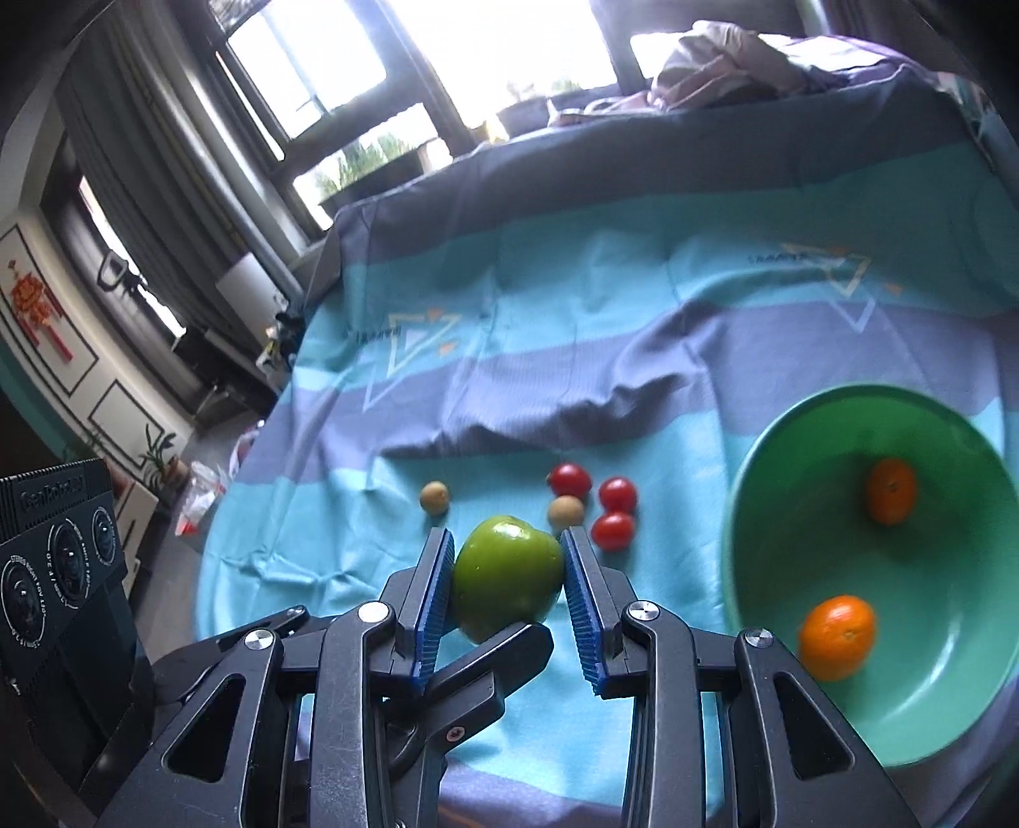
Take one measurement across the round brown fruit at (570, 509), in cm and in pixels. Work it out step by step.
Actual size: about 2.7 cm
Edges: (548, 520), (583, 504)
Apparent size = sqrt((583 - 548)^2 + (520 - 504)^2) = 38 px
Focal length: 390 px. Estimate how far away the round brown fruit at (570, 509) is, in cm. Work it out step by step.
Depth = focal length * actual size / apparent size = 390 * 2.7 / 38 = 27.7 cm
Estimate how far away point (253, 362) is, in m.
1.229
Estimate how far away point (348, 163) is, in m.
1.079
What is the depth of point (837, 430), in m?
0.179
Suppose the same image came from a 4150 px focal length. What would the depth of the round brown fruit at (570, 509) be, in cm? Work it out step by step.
Depth = focal length * actual size / apparent size = 4150 * 2.7 / 38 = 294.9 cm
